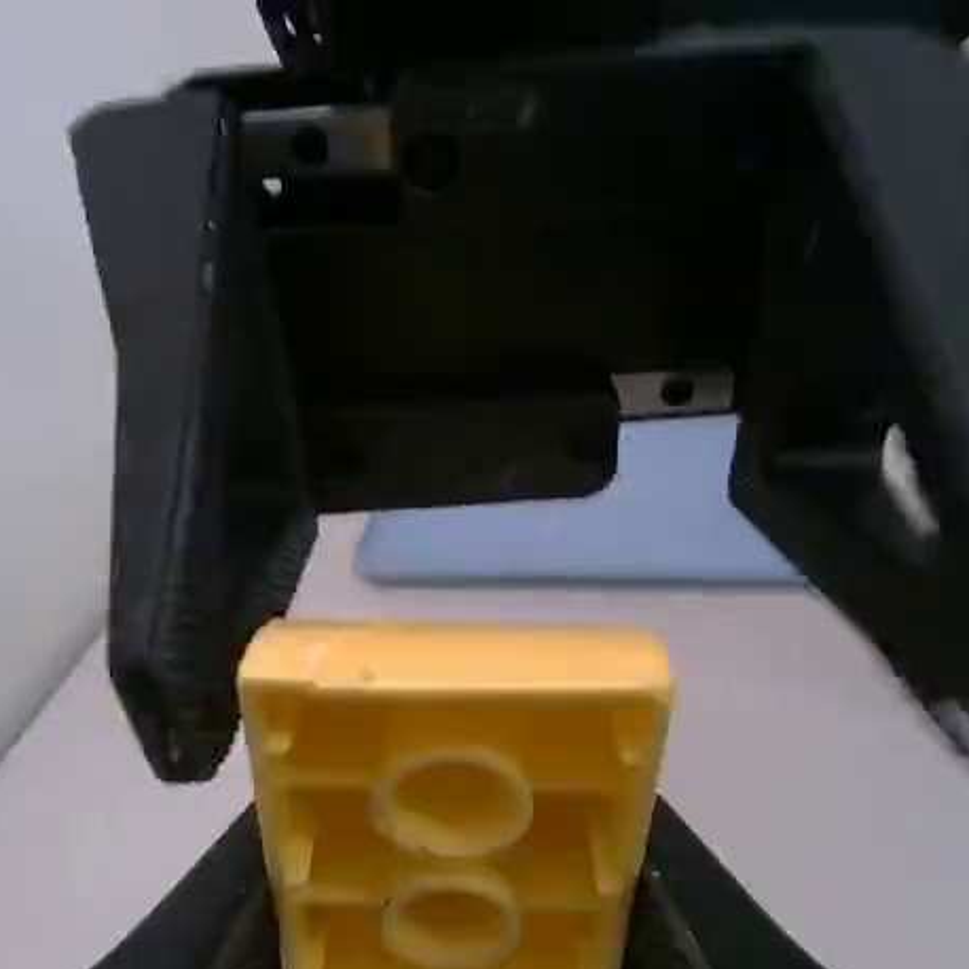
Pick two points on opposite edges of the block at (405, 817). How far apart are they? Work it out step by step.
True size ≈ 3.3 cm
Edge pixels: (257, 817), (650, 817)
Size in the image = 650 − 257 = 393 px
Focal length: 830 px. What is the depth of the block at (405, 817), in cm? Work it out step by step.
Distance = focal length × true size / size in the image = 830 × 3.3 / 393 = 7.0 cm
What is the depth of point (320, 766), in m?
0.067
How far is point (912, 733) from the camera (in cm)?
44.1
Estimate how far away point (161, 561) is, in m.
0.065
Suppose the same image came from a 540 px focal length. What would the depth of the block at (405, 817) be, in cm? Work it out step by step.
Distance = focal length × true size / size in the image = 540 × 3.3 / 393 = 4.5 cm
